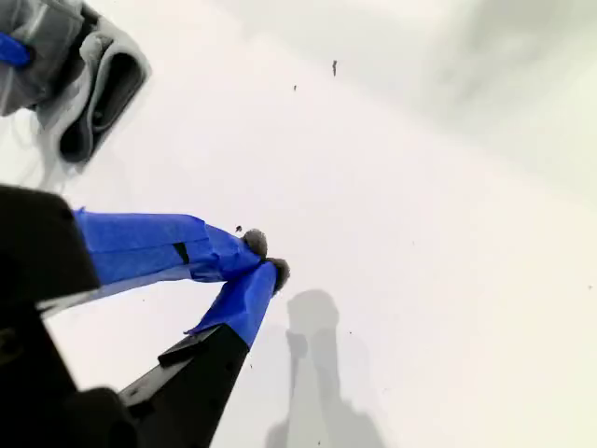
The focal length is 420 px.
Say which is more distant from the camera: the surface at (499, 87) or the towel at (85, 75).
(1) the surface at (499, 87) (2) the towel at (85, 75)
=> 2
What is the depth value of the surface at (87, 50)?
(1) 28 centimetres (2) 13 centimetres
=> 1
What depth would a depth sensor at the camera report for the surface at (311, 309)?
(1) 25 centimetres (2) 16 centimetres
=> 2
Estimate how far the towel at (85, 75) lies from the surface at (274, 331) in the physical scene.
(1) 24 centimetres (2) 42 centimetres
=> 1
